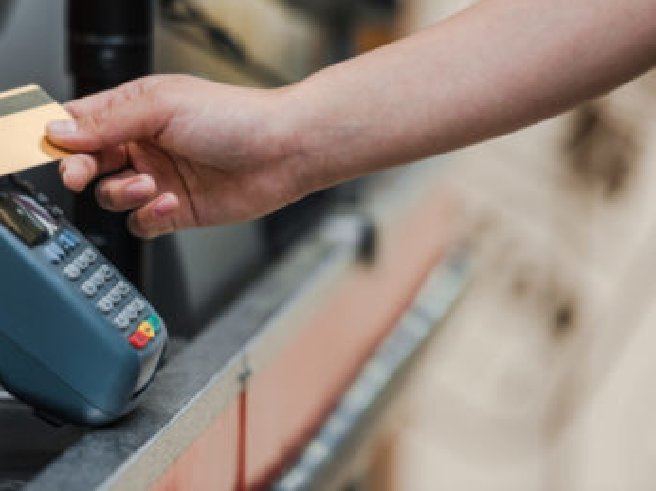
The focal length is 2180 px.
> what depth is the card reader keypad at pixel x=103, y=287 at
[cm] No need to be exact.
107
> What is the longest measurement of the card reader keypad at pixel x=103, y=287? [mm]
69
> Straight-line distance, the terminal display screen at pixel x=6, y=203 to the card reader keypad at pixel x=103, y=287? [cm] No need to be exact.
6
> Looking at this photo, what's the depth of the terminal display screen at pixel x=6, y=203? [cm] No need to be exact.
107
